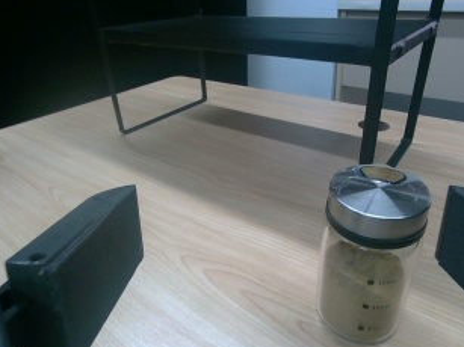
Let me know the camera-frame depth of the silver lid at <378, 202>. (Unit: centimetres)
around 20.2 cm
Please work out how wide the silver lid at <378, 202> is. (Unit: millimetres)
around 61 mm
